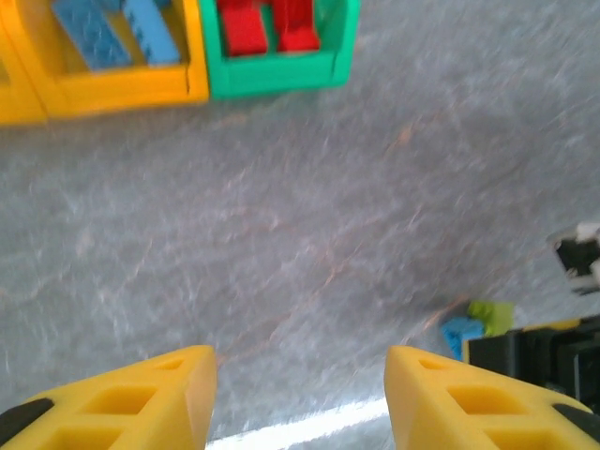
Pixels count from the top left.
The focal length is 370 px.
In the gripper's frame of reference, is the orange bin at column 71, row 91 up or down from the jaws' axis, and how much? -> 4.4 cm up
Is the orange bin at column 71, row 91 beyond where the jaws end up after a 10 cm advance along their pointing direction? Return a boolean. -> True
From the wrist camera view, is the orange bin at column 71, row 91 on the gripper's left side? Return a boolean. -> True
